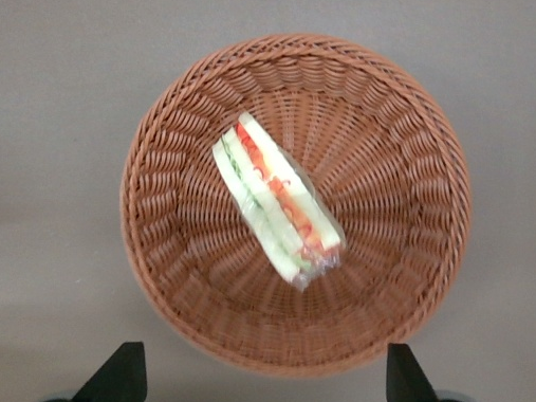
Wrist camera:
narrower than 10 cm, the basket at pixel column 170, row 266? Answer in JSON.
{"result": false}
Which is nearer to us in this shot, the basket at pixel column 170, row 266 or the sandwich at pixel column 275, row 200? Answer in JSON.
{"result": "sandwich"}
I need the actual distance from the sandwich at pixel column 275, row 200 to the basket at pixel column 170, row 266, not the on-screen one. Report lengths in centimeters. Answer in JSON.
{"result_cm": 14.1}
